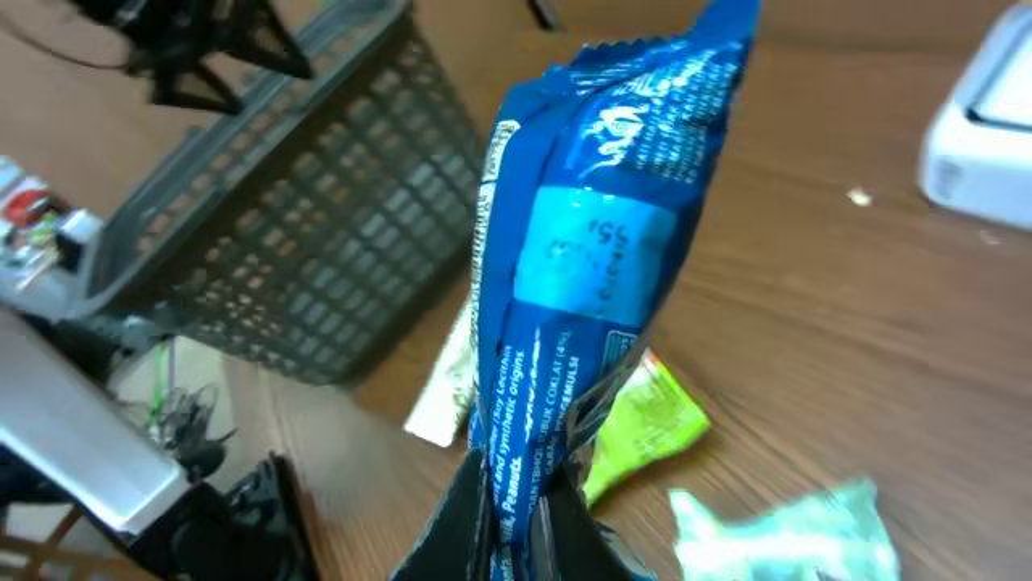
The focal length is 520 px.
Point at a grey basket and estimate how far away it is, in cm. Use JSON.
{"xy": [284, 241], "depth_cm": 49.7}
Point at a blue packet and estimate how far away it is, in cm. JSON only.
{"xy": [607, 137], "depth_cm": 6.9}
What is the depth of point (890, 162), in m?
0.43
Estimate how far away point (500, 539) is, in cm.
7.4
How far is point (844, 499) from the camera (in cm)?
29.1
